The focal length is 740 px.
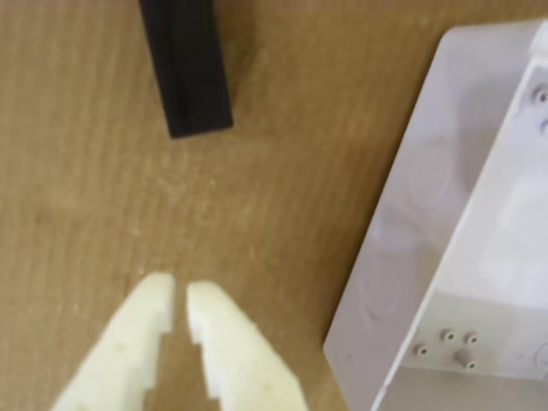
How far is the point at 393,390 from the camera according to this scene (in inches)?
9.40

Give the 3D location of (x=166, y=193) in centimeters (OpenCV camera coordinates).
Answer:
(-3.0, -0.2, 20.6)

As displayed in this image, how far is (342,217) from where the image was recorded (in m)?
0.224

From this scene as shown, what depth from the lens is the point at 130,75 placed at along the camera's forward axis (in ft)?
0.601

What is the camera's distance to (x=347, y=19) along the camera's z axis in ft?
0.652

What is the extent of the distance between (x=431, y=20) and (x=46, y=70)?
104mm

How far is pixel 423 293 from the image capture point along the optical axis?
190 millimetres

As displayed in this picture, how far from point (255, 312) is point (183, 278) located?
0.027 metres

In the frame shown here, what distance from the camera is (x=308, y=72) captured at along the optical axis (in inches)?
7.99

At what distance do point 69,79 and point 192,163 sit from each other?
0.138ft

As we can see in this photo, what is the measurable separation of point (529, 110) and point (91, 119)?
126 mm

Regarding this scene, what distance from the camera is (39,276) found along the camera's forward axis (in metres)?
0.209

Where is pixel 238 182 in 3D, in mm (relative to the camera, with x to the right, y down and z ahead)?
(-10, -5, 210)

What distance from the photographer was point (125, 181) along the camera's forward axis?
0.202 metres

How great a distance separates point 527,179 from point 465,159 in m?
0.037

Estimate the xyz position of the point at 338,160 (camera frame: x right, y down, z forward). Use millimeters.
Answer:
(19, -12, 215)

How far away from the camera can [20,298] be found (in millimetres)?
211
